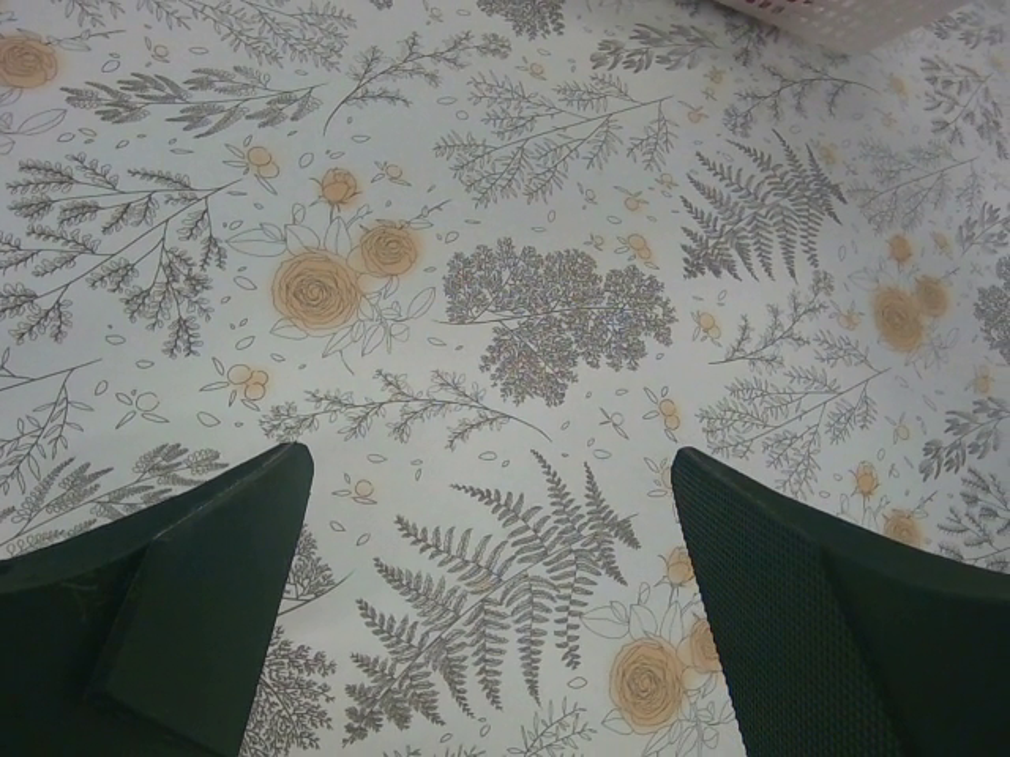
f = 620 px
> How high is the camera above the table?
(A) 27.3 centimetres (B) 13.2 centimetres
A
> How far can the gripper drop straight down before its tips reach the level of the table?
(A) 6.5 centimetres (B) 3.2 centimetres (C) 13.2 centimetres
C
